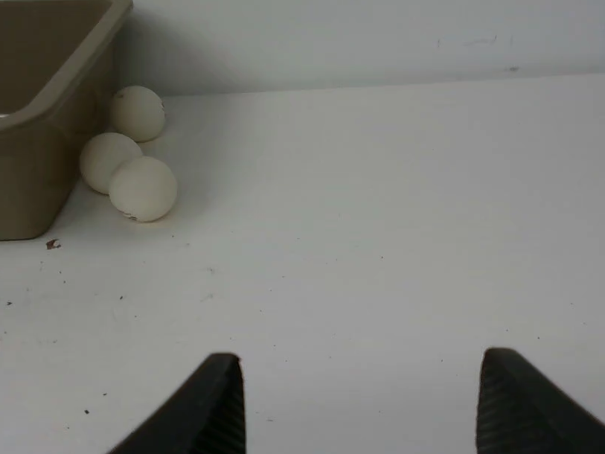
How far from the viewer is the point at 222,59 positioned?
1.883 feet

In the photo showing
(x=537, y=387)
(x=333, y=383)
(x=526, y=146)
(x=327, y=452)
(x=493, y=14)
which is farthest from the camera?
(x=493, y=14)

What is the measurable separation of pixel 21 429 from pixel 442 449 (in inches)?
7.25

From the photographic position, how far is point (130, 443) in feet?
0.28

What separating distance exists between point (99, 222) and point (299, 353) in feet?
0.58

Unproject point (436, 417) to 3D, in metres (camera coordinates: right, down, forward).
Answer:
(0.059, 0.084, 0.297)

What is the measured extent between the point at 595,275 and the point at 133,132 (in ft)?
1.09

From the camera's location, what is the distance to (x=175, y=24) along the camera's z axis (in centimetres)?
55.7

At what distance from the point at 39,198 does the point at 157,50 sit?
0.21 m

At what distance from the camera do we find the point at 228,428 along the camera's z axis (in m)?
0.10

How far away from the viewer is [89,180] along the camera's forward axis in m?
0.45

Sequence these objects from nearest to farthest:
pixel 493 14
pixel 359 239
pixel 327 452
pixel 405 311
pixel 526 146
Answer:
pixel 327 452 < pixel 405 311 < pixel 359 239 < pixel 526 146 < pixel 493 14

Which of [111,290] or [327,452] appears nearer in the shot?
[327,452]

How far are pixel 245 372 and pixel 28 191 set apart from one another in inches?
6.95

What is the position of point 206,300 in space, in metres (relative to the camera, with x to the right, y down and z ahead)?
(-0.052, 0.040, 0.370)

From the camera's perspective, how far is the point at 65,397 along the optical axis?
320mm

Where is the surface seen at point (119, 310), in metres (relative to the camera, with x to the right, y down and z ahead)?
(-0.098, 0.045, 0.367)

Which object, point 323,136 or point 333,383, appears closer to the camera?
point 333,383

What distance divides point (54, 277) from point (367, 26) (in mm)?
323

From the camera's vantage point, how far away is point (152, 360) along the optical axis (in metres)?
0.34

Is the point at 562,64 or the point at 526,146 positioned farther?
the point at 562,64

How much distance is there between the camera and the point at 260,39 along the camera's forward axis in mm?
565

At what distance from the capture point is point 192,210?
0.44m
